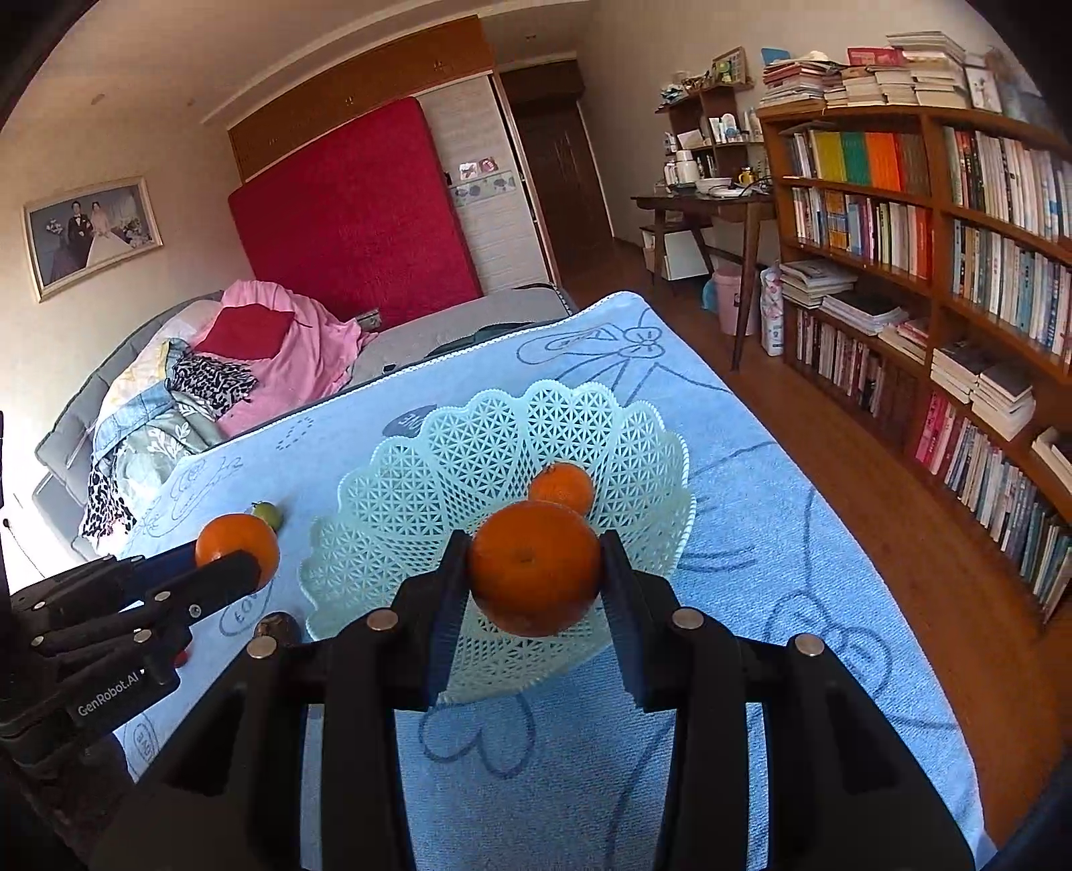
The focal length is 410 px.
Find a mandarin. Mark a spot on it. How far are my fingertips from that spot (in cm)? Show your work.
Where the fingertips would meet: at (534, 553), depth ≈ 12.9 cm
Mandarin: at (534, 555), depth ≈ 10.2 cm
Forward = object depth − fingertip depth = 10.2 − 12.9 = -2.7 cm
Right of the fingertips ≈ 0.0 cm
Down from the fingertips ≈ -0.7 cm
Straight-line distance = √(forward² + right² + down²) = √((-2.7)² + 0.0² + (-0.7)²) = 2.8 cm
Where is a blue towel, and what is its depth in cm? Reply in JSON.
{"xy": [553, 775], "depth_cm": 13.0}
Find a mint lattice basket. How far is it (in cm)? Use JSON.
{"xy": [470, 461], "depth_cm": 29.1}
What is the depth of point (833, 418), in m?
1.216
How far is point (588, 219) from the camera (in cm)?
478.9
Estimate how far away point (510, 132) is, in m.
2.616
